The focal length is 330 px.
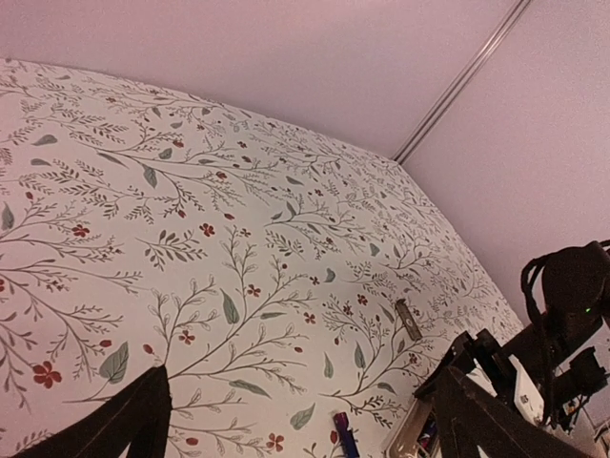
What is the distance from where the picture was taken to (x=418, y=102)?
84.9 centimetres

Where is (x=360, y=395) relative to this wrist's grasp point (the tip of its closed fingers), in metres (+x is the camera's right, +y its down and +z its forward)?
(0.054, 0.108, 0.180)

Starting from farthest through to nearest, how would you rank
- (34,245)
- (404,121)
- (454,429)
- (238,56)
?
(404,121) > (238,56) > (34,245) > (454,429)

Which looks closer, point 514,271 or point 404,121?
point 514,271

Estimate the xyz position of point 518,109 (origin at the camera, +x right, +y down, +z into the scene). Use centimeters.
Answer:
(60.2, -32.1, 72.7)

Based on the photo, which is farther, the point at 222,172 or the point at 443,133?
the point at 443,133

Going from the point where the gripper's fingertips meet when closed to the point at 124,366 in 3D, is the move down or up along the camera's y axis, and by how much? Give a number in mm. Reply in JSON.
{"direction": "down", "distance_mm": 44}

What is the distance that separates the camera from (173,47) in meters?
0.449

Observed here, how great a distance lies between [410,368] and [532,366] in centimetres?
14.1

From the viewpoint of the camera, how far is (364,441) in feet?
0.776

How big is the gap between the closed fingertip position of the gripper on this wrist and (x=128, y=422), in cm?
5.4

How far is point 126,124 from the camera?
36.3 cm

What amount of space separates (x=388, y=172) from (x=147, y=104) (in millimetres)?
612

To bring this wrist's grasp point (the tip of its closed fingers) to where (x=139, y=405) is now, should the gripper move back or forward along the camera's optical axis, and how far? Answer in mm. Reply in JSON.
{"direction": "back", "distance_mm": 21}

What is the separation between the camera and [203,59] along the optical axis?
0.492 m

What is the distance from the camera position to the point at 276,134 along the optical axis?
0.596 metres

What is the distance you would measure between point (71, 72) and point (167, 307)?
404 millimetres

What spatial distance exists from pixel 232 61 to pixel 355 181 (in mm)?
332

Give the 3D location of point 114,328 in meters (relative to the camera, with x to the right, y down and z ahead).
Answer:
(-0.133, 0.074, 0.197)

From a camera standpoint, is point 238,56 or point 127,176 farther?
point 238,56

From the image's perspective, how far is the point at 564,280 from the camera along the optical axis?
0.202 m

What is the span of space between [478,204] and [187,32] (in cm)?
81.6

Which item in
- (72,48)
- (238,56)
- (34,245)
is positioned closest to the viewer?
(34,245)

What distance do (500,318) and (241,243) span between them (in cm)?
58.3

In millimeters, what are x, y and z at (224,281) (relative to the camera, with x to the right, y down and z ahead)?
(-71, 52, 287)

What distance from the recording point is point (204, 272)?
28.2cm

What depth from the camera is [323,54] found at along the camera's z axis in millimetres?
593
